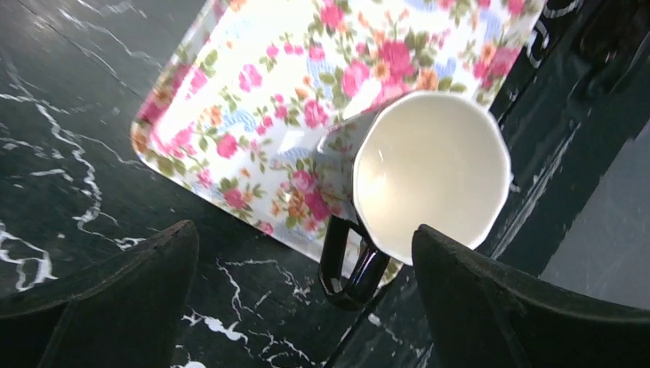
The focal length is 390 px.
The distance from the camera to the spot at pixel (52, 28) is 0.23 metres.
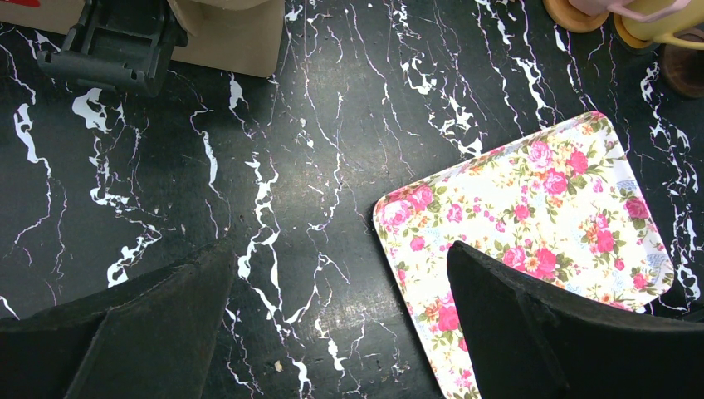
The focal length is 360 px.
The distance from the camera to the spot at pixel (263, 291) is 0.33 metres.
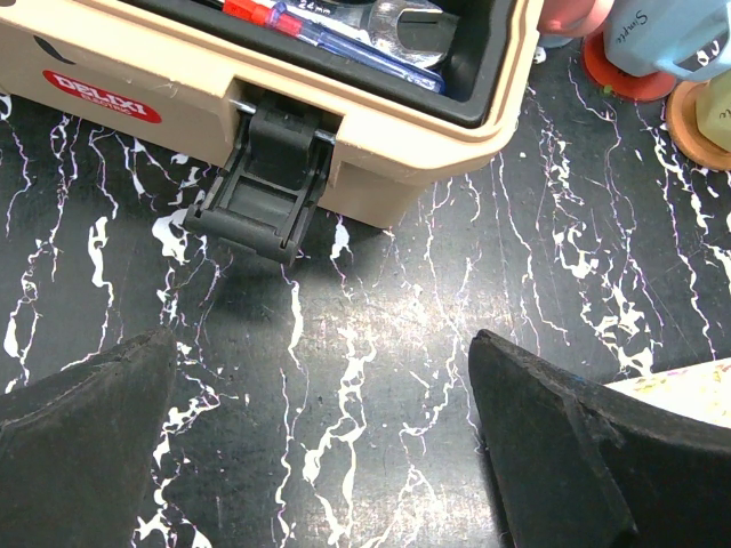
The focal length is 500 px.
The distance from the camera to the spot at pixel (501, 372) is 0.12 metres.
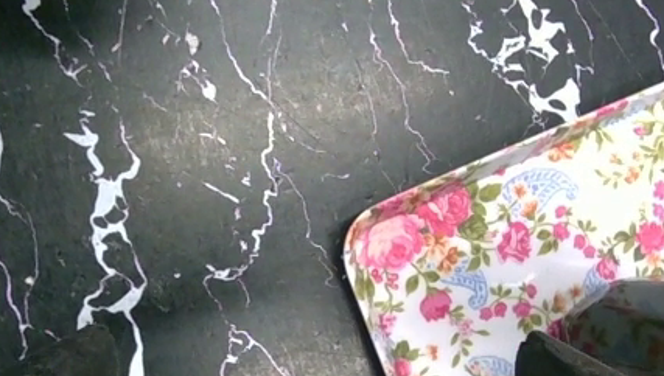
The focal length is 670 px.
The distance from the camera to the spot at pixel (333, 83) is 0.31 metres.
